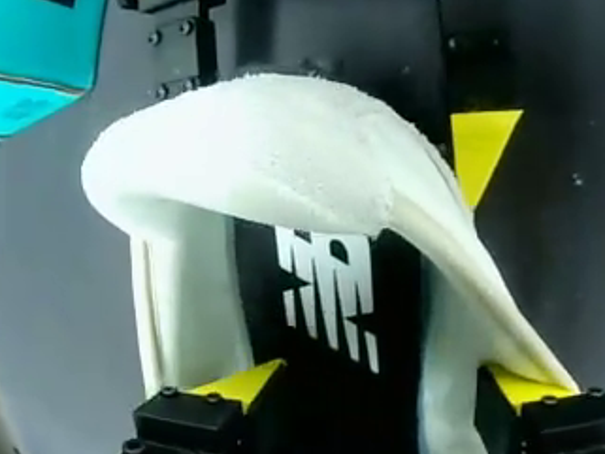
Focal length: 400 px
Is it the case that the surface at (553, 106) is closer to the camera than the surface at (55, 159)? Return a boolean.
True

Is it the case that the surface at (117, 285) is closer to the camera than the surface at (336, 48)? Return a boolean.
False

Is it the case that the surface at (338, 46) is closer to the camera than the surface at (228, 434)? Return a boolean.
False

How far back from the lens is the surface at (596, 80)?
11.5cm.

How far is the surface at (117, 285) to the surface at (228, 434)?
17.0cm.

